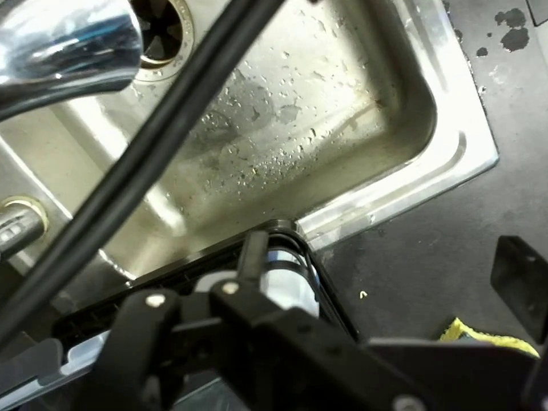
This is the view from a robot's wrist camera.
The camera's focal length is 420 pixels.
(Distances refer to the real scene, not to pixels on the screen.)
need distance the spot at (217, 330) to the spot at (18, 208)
About 16 inches, straight-line.
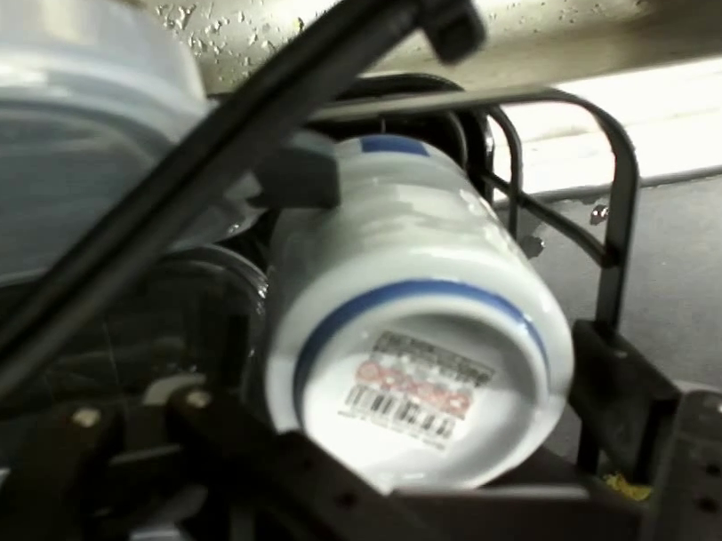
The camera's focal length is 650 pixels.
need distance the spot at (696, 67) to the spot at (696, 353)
About 5 inches, straight-line.
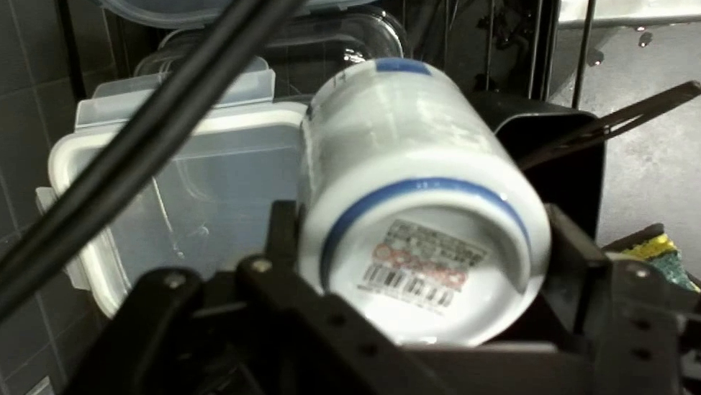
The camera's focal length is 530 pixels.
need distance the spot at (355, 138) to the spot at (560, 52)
About 11 inches, straight-line.
